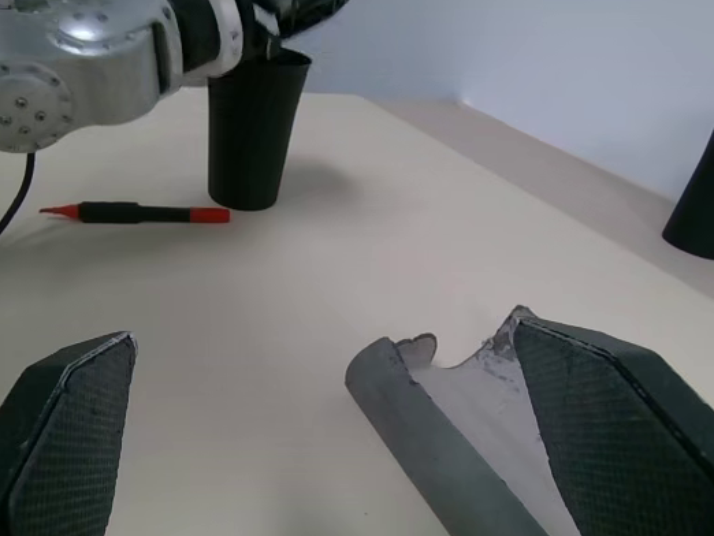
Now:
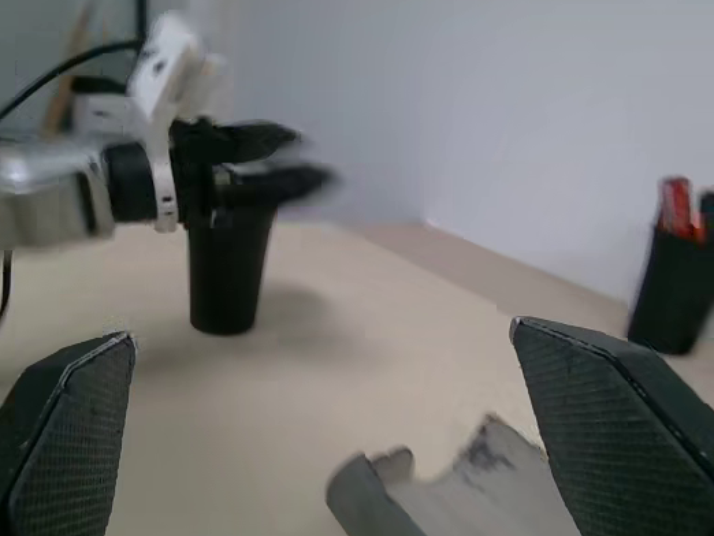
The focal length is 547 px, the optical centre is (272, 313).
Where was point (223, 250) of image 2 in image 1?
[248, 114]
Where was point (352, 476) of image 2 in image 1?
[374, 357]
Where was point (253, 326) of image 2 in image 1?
[276, 201]
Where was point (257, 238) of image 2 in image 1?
[286, 102]
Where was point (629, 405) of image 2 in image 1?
on the gripper
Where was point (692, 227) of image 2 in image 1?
out of view
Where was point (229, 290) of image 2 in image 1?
[252, 159]
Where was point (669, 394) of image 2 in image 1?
on the gripper
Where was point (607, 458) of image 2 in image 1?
on the gripper
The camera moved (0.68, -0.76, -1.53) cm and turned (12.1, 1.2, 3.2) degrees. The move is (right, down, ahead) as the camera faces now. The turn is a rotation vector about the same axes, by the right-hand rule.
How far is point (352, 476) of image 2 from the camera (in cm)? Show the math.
In image 1: (374, 357)
Lens distortion: small
With the camera's turn undone = (374, 357) rotated by (-12.1, -1.2, -3.2) degrees = (372, 471)
Shift in x = 372 - 352 = 20 px
Pixels from centre = 372 - 272 = 100 px
Depth = (focal length * move right - pixels from centre * move ahead) / shift = (547 * 0.68 - 100 * (-1.53)) / 20 = (371.96 - (-153)) / 20 = 524.96 / 20 = 26.2 cm
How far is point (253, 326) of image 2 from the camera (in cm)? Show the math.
In image 1: (276, 201)
Lens distortion: small
With the camera's turn undone = (276, 201) rotated by (-12.1, -1.2, -3.2) degrees = (262, 318)
Shift in x = 262 - 253 = 9 px, too small to triangulate
Estimated depth ~ 48.8 cm
